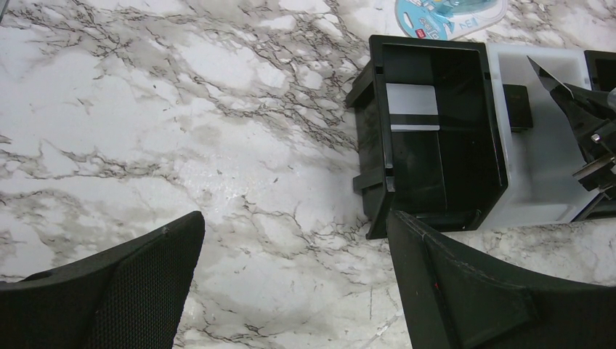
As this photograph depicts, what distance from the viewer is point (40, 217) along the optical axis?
0.875 feet

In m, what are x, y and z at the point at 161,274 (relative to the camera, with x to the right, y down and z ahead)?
(-0.050, 0.032, 0.104)

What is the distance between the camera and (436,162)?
0.351 m

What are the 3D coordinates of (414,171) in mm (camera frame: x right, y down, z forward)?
(113, -8, 345)

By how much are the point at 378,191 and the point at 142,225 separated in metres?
0.213

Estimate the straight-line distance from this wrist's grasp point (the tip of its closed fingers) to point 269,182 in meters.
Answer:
0.169

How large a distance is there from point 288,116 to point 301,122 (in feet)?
0.046

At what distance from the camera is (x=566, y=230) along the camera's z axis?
38.2 centimetres

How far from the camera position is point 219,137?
1.017ft

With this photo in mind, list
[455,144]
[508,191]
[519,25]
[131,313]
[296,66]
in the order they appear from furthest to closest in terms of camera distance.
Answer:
[519,25], [296,66], [455,144], [508,191], [131,313]

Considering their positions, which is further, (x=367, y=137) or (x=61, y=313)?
(x=367, y=137)

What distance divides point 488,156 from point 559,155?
12.3 centimetres

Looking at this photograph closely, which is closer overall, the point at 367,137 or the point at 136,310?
the point at 136,310

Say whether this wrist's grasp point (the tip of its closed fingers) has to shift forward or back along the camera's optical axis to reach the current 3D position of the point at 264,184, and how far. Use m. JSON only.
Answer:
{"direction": "forward", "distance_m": 0.163}

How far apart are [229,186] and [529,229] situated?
35.0 centimetres

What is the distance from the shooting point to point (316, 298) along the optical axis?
0.306 m

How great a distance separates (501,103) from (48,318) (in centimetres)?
32.9

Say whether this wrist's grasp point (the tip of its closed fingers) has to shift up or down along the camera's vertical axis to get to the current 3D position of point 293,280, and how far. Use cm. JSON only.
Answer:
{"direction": "down", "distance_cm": 8.0}

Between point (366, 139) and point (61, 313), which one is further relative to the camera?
point (366, 139)

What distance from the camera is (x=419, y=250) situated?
109mm

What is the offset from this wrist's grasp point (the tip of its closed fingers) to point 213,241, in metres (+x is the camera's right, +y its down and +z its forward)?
(-0.084, 0.041, 0.145)

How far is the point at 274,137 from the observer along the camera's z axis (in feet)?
1.056

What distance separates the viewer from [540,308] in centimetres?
5.3

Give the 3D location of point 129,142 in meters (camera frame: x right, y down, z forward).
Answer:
(-0.169, -0.034, 0.291)

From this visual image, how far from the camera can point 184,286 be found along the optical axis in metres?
0.124

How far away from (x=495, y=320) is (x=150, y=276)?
0.309 ft

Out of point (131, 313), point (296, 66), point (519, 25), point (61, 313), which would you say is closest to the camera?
point (61, 313)
